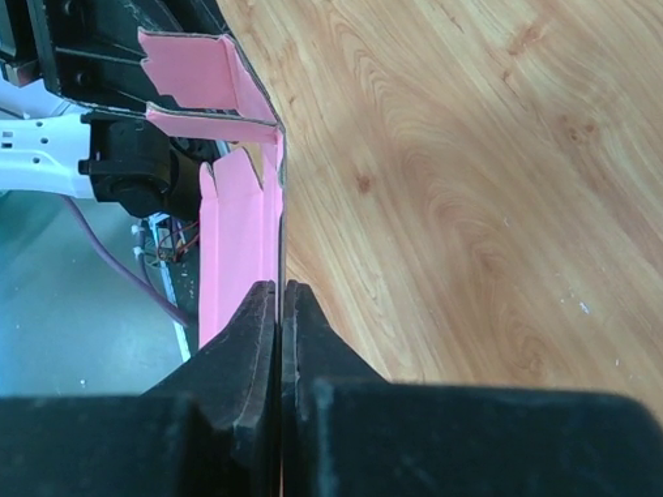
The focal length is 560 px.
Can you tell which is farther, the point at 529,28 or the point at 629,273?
the point at 529,28

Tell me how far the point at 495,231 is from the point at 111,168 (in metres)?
0.309

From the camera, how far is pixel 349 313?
1.558ft

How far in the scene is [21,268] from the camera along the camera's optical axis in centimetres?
75.6

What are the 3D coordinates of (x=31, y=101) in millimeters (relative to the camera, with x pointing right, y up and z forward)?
(-414, 204, 729)

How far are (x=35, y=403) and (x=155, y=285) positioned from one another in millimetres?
592

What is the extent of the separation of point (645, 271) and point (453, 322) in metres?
0.128

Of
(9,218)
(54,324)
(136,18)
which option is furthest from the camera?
(9,218)

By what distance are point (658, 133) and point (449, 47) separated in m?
0.175

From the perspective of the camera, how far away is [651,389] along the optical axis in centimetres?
35.7

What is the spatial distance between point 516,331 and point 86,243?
52.4cm

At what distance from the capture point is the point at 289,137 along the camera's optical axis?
1.802ft

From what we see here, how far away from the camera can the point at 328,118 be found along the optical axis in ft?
1.732

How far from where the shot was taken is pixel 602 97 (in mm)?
405

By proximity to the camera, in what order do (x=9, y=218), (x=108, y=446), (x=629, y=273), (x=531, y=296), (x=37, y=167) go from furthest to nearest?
(x=9, y=218)
(x=37, y=167)
(x=531, y=296)
(x=629, y=273)
(x=108, y=446)

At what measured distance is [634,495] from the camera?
3.2 cm

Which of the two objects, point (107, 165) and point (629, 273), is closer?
point (629, 273)

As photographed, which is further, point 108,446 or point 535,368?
point 535,368

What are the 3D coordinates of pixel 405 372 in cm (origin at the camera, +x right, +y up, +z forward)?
(5.5, -9.4, 44.0)

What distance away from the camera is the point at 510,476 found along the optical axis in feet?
0.105

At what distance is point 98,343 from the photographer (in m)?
0.633

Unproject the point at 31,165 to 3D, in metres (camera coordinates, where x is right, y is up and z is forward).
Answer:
(-0.247, 0.069, 0.437)

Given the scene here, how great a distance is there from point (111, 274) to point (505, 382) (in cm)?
45.8
